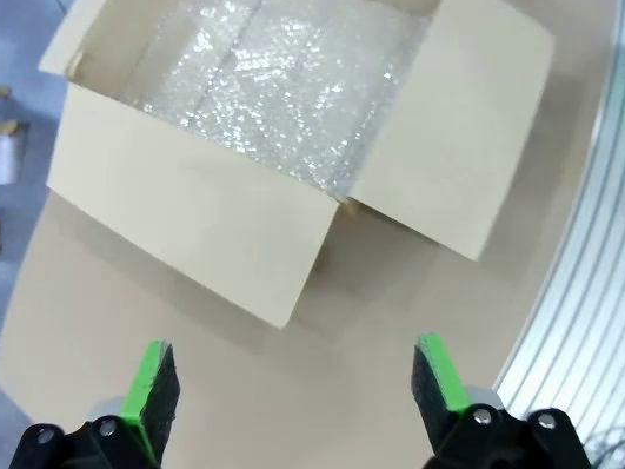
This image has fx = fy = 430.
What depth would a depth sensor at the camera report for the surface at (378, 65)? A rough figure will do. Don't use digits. forty-four centimetres
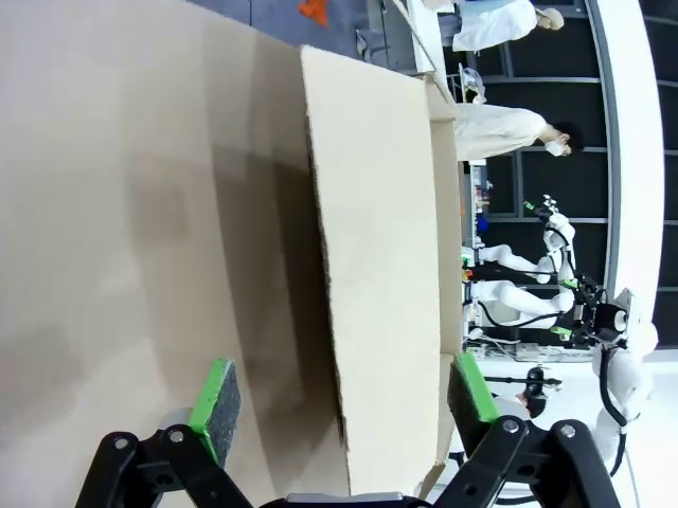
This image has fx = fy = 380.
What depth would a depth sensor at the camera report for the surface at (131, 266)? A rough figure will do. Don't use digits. fifteen centimetres
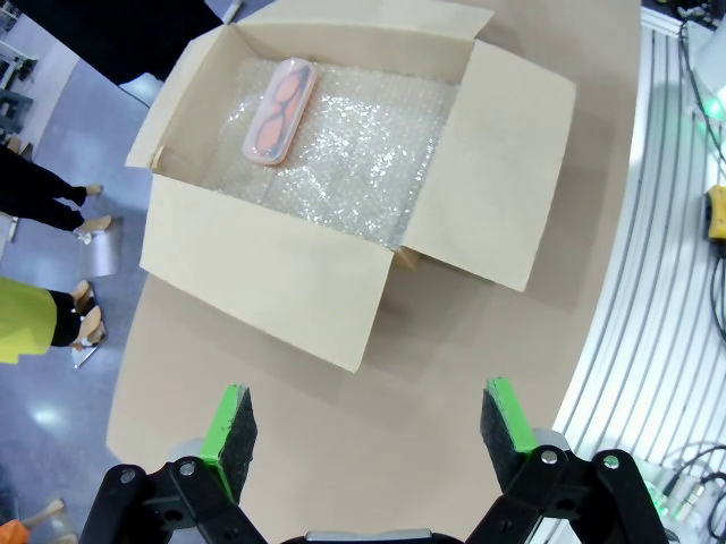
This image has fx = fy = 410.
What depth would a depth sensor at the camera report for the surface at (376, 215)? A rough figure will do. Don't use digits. forty-eight centimetres
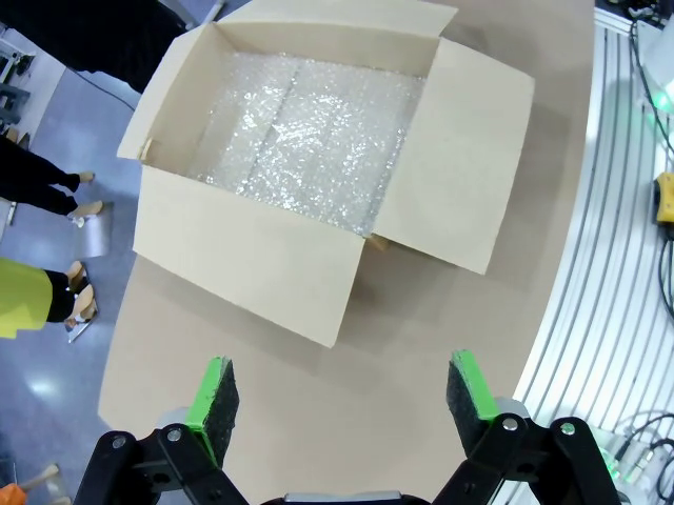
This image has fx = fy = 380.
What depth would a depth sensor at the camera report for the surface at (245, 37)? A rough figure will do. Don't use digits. fifty-two centimetres
